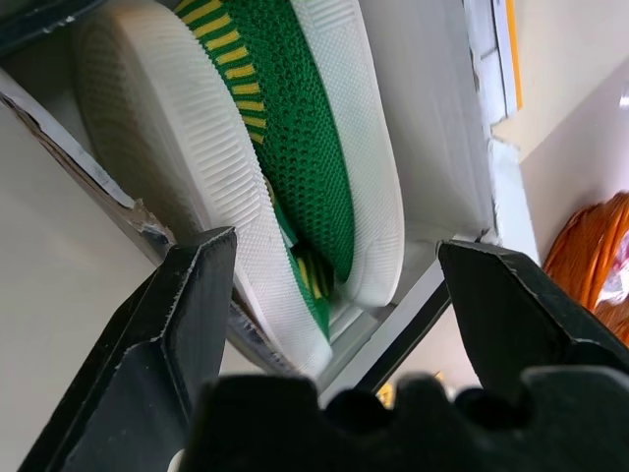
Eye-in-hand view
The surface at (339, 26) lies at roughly 10.3 cm from the camera.
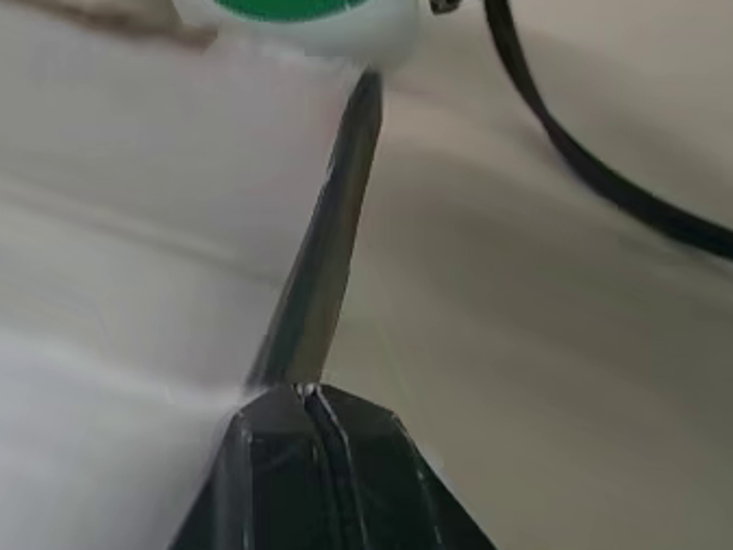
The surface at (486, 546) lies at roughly 6.5 cm from the camera.
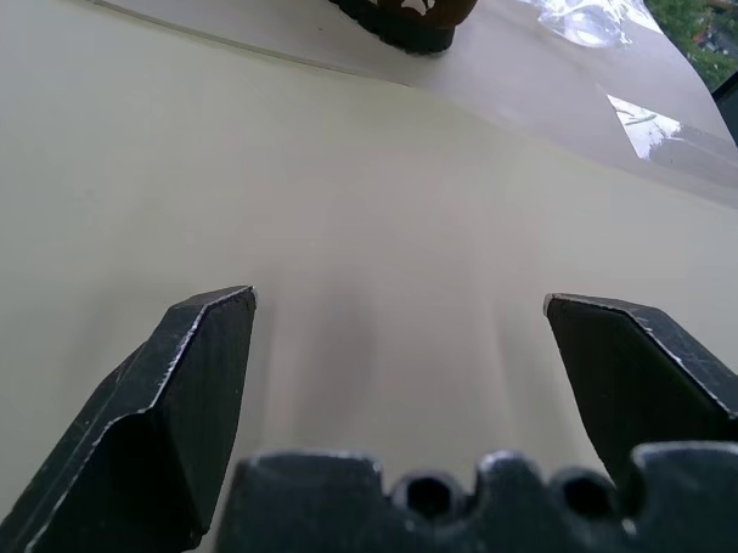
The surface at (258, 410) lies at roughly 9.2 cm from the camera.
